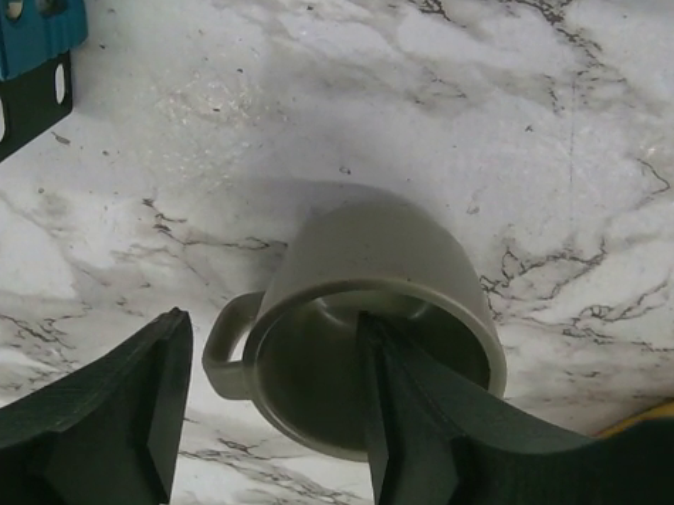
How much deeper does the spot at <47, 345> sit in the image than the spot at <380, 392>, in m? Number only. 0.106
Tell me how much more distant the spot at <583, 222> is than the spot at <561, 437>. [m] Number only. 0.105
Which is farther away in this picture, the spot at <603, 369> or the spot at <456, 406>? spot at <603, 369>
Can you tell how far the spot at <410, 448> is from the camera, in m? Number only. 0.089
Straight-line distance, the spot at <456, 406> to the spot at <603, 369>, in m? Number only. 0.145
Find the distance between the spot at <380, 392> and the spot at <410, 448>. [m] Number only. 0.026
